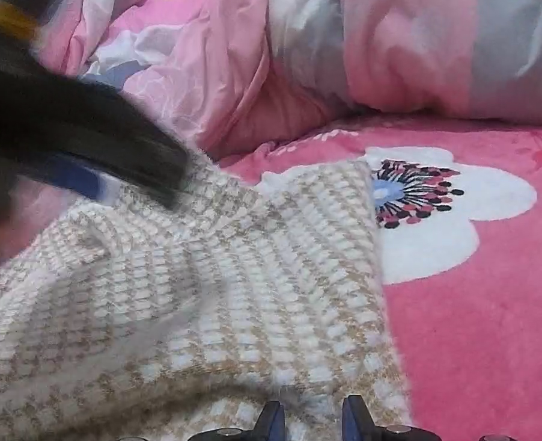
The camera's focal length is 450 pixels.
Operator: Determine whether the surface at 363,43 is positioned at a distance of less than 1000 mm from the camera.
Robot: Yes
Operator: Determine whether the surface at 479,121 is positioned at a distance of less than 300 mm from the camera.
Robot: No
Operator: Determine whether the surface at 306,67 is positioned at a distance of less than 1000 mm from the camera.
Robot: Yes
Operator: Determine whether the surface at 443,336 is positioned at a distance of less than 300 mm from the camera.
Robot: Yes
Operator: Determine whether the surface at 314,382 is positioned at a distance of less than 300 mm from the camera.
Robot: Yes
